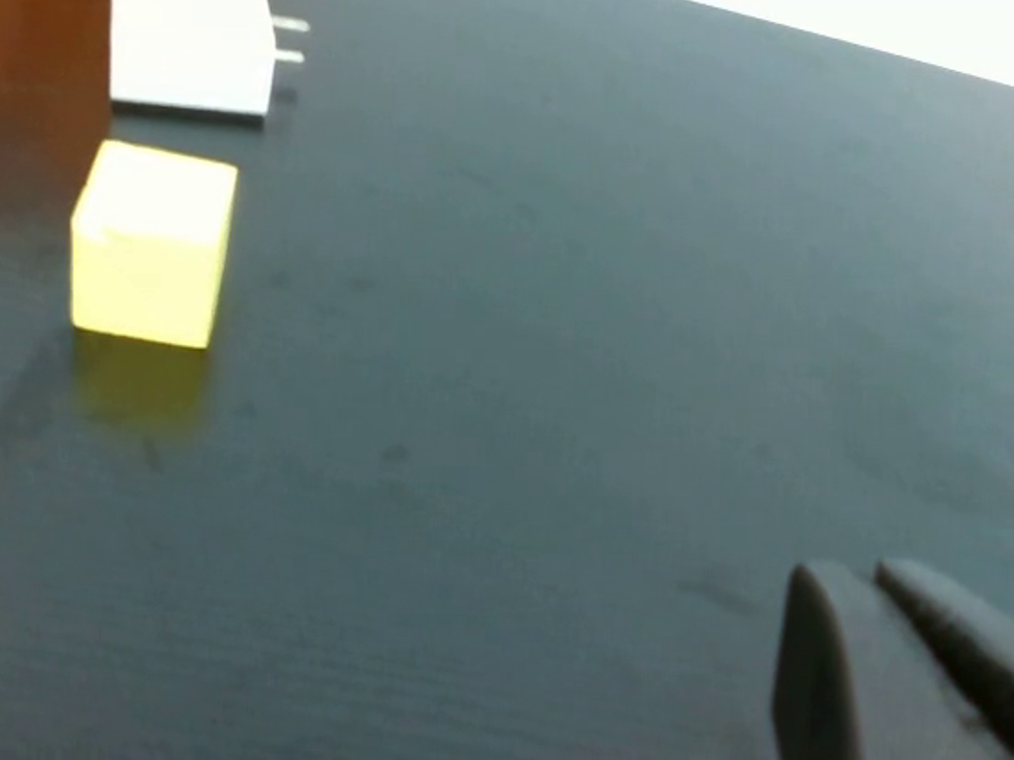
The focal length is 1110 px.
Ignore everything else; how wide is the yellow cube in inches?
1.4

